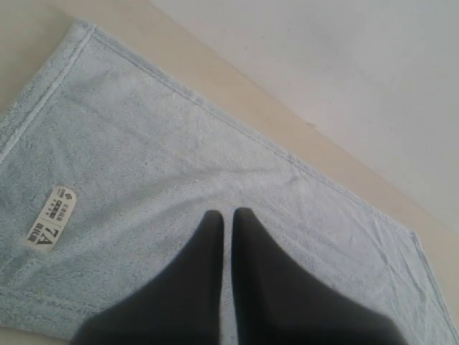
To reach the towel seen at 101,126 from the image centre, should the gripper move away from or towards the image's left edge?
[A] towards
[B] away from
A
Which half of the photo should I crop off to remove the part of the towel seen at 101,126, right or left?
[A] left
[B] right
A
